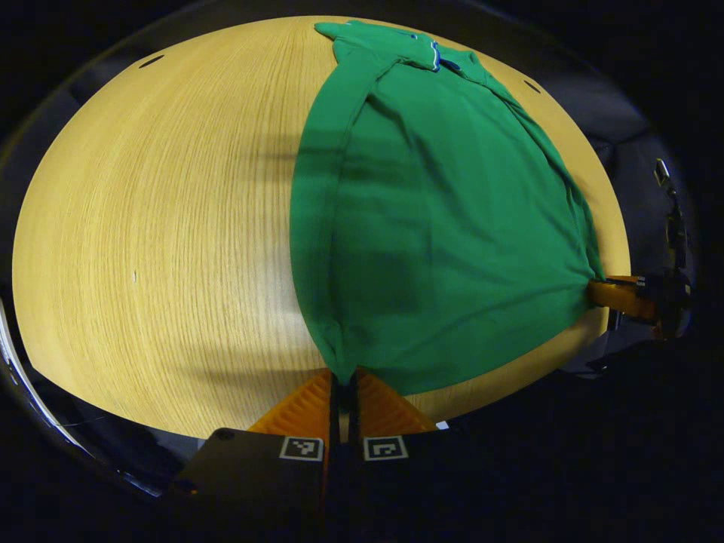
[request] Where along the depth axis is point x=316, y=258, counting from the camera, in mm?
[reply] Approx. 134 millimeters.
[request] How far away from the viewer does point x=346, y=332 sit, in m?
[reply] Approx. 0.138 meters.
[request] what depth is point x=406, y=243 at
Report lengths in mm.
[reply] Approx. 147 millimeters.
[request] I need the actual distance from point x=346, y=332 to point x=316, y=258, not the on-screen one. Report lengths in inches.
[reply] Approx. 2.1 inches.
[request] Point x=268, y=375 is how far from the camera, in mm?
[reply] Approx. 131 millimeters.
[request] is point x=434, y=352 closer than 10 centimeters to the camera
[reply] No.
